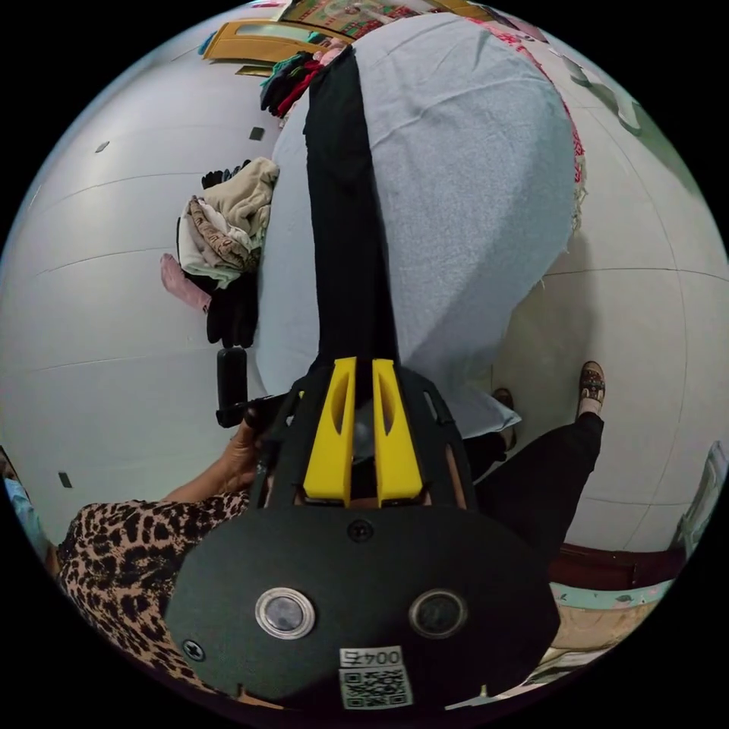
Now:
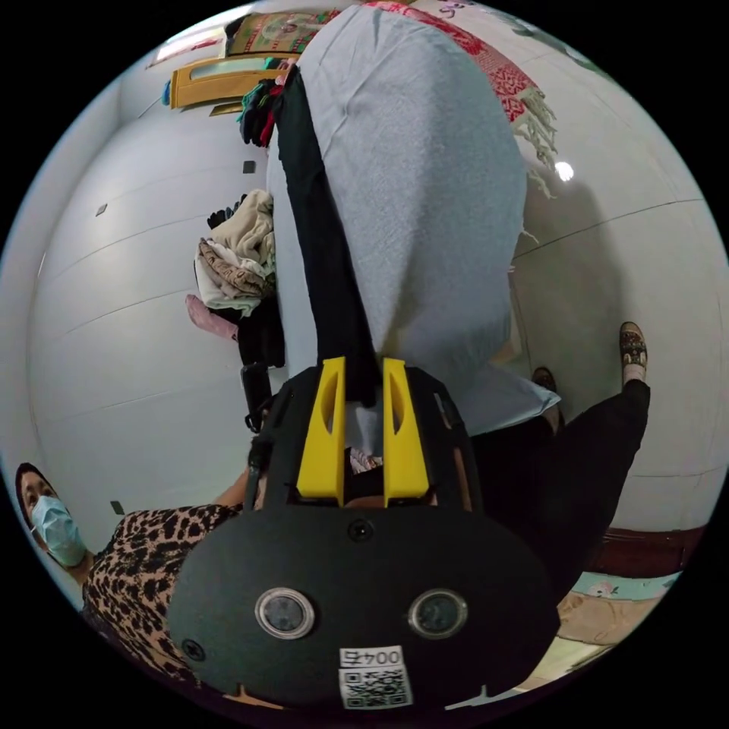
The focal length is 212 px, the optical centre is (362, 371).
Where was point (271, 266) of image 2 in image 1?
[259, 241]
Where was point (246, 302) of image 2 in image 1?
[225, 273]
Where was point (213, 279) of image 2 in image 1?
[196, 241]
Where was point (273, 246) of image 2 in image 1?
[267, 220]
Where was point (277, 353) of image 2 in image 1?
[247, 333]
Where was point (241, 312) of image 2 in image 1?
[217, 283]
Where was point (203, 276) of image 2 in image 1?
[186, 237]
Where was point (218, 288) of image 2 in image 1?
[199, 252]
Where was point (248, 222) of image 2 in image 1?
[246, 190]
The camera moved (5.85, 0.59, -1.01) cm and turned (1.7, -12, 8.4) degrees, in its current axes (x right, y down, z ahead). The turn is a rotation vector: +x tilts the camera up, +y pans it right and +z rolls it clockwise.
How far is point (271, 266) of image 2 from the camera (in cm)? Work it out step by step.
Match in image 1: (259, 241)
Lens distortion: too large to triangulate
Depth: about 68.7 cm
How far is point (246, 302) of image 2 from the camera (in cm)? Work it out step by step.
Match in image 1: (225, 273)
Lens distortion: too large to triangulate
Depth: about 69.1 cm
